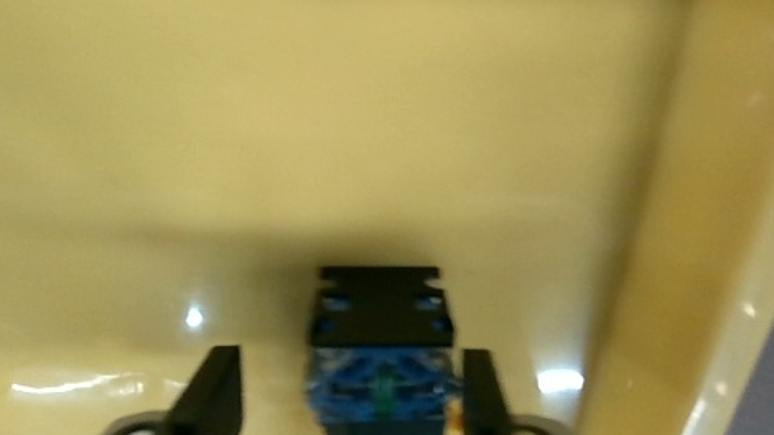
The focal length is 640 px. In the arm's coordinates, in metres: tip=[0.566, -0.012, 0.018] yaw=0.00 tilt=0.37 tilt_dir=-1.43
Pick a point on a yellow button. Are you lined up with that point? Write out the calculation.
Yellow button: at (377, 373)
Going straight down, the gripper lands at: (355, 382)
Error right in the picture: about 0.005 m
Error up in the picture: about 0.011 m
Picture right, in the arm's axes = (cos(yaw), sin(yaw)) = (cos(0.00), sin(0.00)) = (1.000, 0.000)
Picture up, in the arm's axes = (-sin(yaw), cos(yaw)) = (0.000, 1.000)
Move = error right * picture right + error up * picture up = 0.005 * (1.000, 0.000) + 0.011 * (0.000, 1.000) = (0.005, 0.011) m
Goal = tip + move = (0.566, -0.012) + (0.005, 0.011) = (0.571, -0.001) m
Distance to move = sqrt(0.005^2 + 0.011^2) = 0.012 m
Lined up (within 0.02 m)? 0.012 < 0.02, so yes
